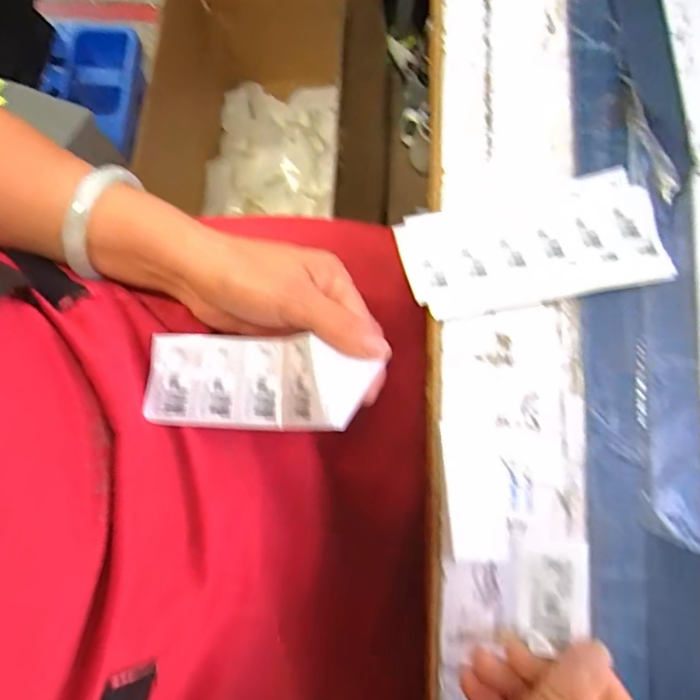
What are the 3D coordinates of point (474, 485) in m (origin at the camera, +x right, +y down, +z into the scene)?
(0.076, 0.082, 0.309)

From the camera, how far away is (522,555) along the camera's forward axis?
243 millimetres

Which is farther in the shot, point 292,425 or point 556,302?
point 556,302

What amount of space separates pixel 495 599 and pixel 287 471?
14.5 cm

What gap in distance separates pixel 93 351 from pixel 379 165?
0.871 metres

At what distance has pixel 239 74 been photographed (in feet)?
3.434

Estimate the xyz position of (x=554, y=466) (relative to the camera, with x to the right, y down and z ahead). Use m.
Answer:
(0.124, 0.071, 0.309)

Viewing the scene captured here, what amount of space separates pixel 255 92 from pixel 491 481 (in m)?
1.081

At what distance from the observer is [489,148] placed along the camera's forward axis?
1.133ft

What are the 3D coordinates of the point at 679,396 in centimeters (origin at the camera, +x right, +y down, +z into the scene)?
(20.4, 2.9, 31.5)

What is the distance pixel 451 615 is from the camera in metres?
0.293

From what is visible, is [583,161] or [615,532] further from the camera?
[583,161]

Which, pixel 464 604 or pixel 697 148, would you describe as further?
pixel 697 148

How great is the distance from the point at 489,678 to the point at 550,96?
13.91 inches

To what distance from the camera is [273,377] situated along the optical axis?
29.6 centimetres

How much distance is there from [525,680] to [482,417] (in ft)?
0.449

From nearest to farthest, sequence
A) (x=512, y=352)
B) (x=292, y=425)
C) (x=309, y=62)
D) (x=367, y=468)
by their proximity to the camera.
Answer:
1. (x=292, y=425)
2. (x=512, y=352)
3. (x=367, y=468)
4. (x=309, y=62)

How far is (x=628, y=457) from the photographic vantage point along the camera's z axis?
1.009ft

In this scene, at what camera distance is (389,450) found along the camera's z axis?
0.392 metres

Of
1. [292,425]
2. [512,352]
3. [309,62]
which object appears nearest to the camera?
[292,425]

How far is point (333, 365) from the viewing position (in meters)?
0.284

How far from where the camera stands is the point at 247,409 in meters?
0.292

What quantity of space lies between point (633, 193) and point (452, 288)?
13.4 centimetres
